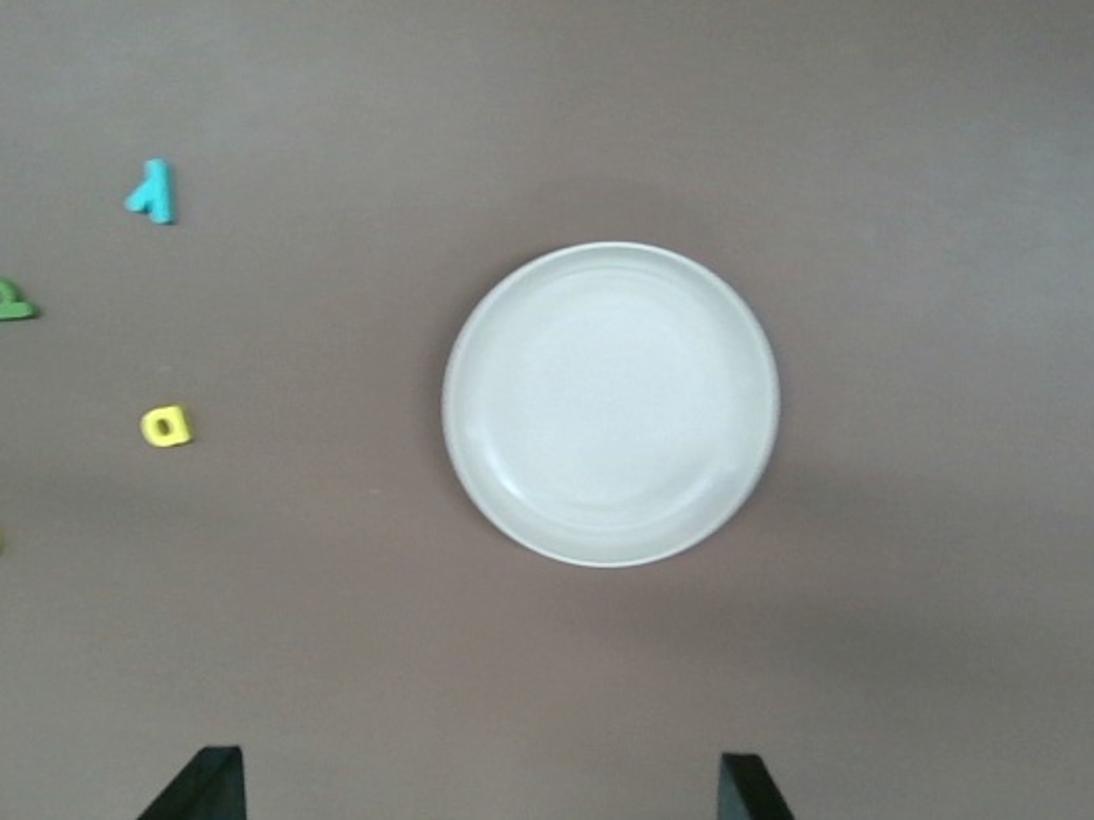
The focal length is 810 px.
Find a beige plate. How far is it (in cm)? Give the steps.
Location: (612, 403)
Opposite edges: (441, 404), (779, 404)
Size in the image = 779 - 441 = 338 px
True size ≈ 20.3 cm
Distance = focal length · true size / size in the image = 810 · 20.3 / 338 = 48.6 cm
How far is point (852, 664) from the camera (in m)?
0.554
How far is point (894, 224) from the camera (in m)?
0.478
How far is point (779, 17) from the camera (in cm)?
44.9
